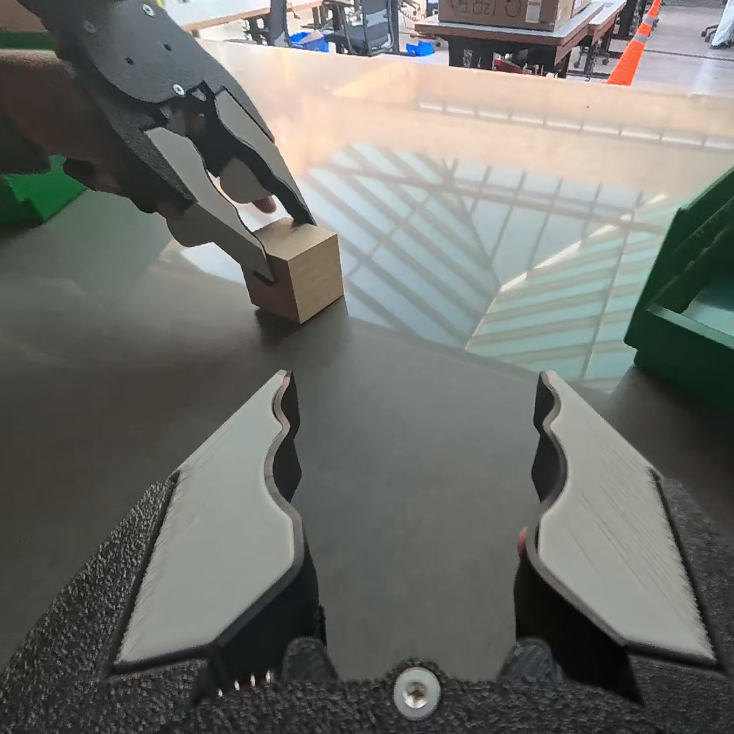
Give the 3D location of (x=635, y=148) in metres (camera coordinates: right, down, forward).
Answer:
(0.344, -0.274, 0.545)

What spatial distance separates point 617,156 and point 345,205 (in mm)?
346

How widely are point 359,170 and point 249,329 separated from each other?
0.975 ft

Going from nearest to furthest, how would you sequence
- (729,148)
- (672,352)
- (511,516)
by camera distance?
(511,516), (672,352), (729,148)

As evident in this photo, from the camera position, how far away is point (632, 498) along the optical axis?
7.6cm

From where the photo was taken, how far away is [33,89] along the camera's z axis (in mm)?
293

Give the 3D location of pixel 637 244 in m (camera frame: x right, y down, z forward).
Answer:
(0.249, -0.110, 0.383)

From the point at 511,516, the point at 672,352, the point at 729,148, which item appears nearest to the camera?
the point at 511,516

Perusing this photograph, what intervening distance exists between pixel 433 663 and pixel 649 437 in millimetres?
174

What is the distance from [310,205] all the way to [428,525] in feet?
1.236

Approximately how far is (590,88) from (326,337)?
0.736 metres

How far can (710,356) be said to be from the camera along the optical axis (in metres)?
0.219

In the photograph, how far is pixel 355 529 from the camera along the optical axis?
21.2cm

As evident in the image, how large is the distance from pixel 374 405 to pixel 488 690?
0.225 meters

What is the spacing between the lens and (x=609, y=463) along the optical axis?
0.280ft

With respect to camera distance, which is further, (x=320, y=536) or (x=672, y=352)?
(x=672, y=352)

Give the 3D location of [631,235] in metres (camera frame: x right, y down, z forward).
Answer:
(0.251, -0.121, 0.395)

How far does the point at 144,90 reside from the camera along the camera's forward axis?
0.274 metres

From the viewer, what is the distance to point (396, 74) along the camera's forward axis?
33.63 inches

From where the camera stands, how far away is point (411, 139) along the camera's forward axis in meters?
0.609

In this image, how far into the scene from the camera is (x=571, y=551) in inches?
2.64
